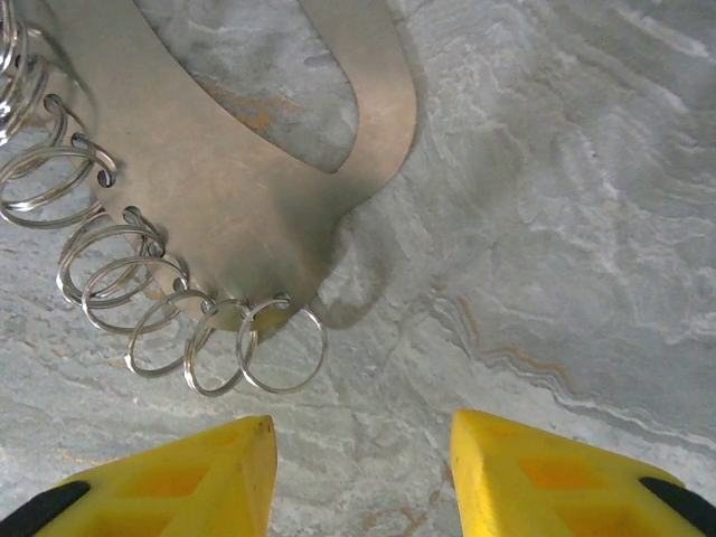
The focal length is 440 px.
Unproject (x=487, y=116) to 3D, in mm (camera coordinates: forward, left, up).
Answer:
(106, -31, 37)

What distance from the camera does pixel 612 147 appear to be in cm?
10.8

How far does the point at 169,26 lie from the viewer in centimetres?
10.0

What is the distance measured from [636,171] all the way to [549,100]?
0.094 feet

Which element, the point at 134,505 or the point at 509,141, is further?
the point at 509,141

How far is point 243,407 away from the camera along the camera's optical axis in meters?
0.114

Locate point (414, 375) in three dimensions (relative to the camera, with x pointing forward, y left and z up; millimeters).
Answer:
(115, -14, -28)

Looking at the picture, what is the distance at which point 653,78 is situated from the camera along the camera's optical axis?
106 millimetres

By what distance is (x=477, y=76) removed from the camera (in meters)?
0.104

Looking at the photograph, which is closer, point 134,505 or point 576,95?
point 134,505

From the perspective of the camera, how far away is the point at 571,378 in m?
0.116

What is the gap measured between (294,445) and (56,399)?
6.3cm

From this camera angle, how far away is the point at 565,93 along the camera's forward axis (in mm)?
106

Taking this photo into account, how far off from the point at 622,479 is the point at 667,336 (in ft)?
0.229

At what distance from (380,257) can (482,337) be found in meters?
0.034

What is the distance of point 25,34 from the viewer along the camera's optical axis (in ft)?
0.325

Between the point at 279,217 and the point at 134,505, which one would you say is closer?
the point at 134,505

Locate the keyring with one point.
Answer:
[213,168]
